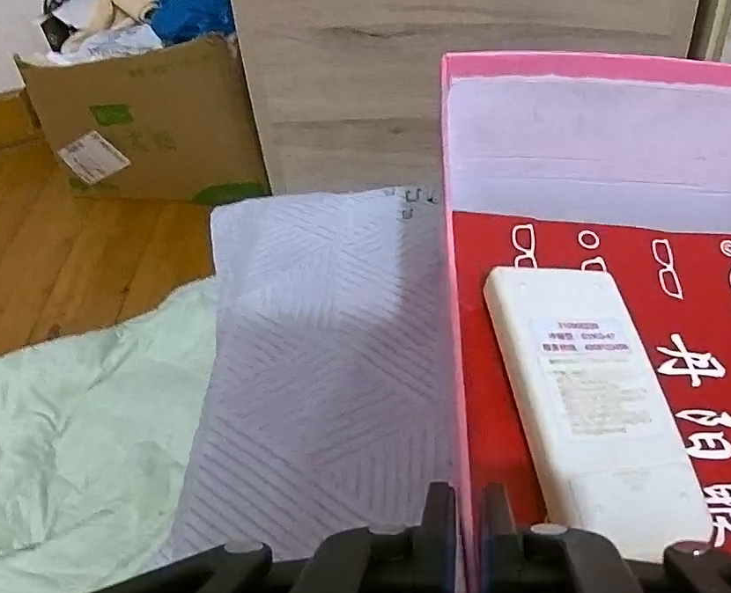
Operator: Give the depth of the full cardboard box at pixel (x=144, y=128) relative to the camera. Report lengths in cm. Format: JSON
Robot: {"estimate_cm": 82.0}
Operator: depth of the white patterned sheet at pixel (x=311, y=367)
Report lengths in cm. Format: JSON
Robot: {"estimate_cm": 29.7}
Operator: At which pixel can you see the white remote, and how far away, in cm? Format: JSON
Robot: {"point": [594, 411], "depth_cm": 20.6}
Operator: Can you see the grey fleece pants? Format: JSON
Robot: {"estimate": false}
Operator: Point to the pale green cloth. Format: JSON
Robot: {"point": [39, 455]}
